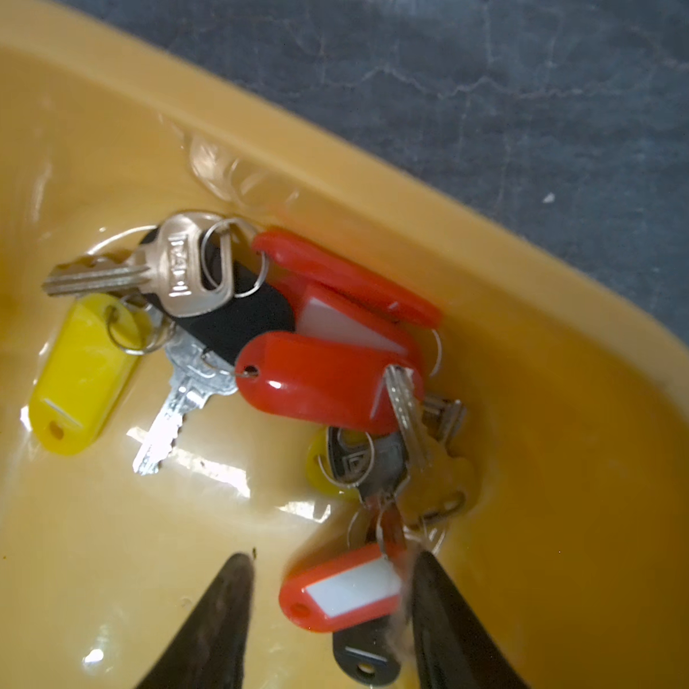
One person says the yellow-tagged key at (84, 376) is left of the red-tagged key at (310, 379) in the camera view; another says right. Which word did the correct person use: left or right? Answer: Left
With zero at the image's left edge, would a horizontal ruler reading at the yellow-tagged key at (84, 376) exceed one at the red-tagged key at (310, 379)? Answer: No
